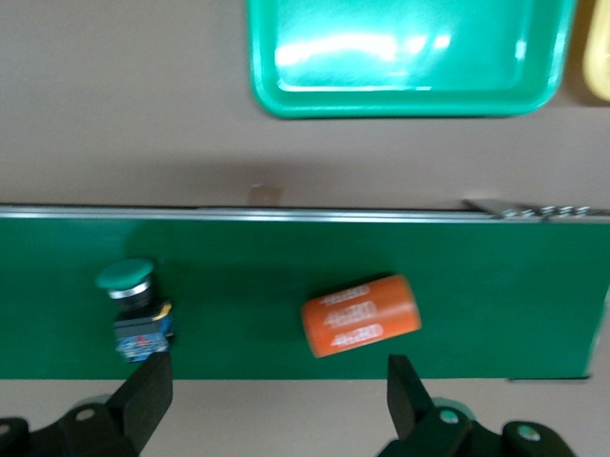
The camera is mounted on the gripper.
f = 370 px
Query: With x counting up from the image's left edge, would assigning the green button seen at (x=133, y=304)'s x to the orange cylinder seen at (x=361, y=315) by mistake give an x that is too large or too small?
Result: Too small.
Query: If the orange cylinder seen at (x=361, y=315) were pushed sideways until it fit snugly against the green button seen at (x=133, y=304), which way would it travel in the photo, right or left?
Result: Left.
